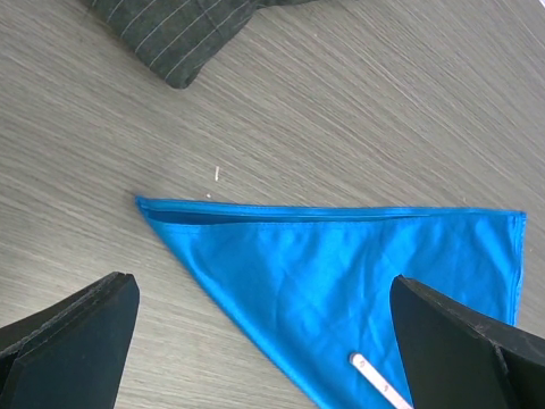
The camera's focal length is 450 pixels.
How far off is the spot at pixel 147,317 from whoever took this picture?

12.4 in

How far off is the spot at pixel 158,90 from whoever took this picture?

12.3 in

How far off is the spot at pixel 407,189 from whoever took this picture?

17.4 in

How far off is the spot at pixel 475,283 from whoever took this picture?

19.9 in

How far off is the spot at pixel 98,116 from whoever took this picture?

11.5 in

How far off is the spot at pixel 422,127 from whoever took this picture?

17.7 in

